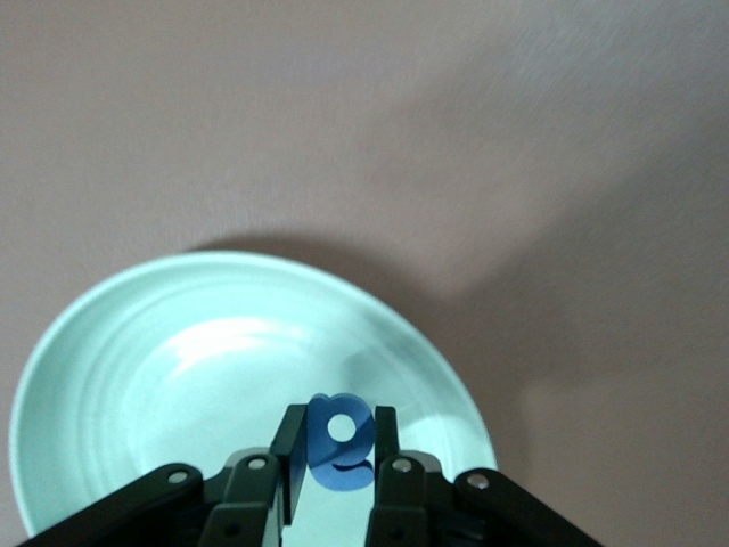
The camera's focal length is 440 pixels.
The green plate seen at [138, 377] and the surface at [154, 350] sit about 1.7 cm from each other.
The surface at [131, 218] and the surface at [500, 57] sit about 15.9 cm from each other.
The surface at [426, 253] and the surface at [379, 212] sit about 2.4 cm from each other.
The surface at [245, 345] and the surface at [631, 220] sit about 15.9 cm from each other.
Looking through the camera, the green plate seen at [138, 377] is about 19.4 cm away.
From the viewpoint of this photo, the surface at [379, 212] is 17.2 cm away.
